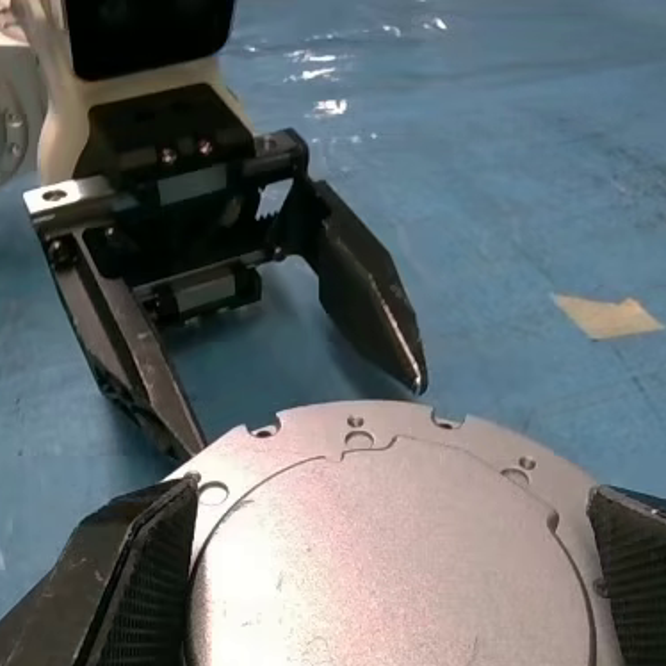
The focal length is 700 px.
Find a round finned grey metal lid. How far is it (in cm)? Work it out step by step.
Location: (394, 645)
Opposite edges: (191, 637), (592, 637)
Size in pixels = 592 - 191 = 401 px
Actual size ≈ 5.0 cm
Distance = focal length * actual size / size in pixels = 700 * 5.0 / 401 = 8.7 cm
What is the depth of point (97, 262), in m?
0.178
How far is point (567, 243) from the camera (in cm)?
24.3
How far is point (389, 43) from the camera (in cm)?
40.8
